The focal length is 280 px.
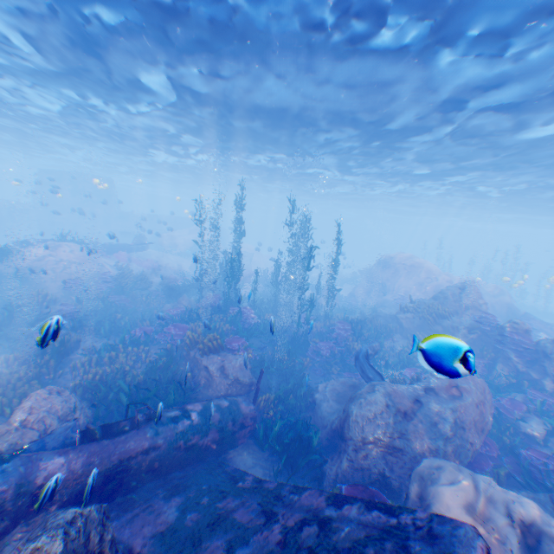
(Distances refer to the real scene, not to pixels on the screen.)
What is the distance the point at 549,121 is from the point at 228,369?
59.5 ft

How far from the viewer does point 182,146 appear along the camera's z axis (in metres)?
25.2

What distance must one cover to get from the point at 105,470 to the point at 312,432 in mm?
5676

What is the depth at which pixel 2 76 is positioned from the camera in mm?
15234

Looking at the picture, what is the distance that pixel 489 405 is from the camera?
9312mm

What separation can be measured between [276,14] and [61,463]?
41.2 ft

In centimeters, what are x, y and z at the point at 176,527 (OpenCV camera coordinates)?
(-179, 444, 491)

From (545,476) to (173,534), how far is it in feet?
31.9

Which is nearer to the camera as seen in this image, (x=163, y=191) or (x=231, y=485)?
(x=231, y=485)

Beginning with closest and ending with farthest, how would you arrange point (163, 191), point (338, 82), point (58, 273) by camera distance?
point (338, 82) → point (58, 273) → point (163, 191)

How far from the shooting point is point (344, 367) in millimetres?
14008

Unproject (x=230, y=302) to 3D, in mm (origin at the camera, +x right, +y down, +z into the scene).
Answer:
(-2738, 1510, 16375)

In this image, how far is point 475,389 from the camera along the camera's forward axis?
30.5 ft

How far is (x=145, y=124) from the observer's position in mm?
20203

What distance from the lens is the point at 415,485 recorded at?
5.59 metres

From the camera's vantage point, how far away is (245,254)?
38.3 meters

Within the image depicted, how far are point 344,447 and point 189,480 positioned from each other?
13.1 feet

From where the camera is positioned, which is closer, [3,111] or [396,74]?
[396,74]

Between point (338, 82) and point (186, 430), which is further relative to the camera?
point (338, 82)

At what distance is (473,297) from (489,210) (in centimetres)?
3136

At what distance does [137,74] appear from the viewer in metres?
13.2

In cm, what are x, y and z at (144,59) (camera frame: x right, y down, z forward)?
(-568, -930, 1184)

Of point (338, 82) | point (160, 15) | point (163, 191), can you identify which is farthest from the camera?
point (163, 191)
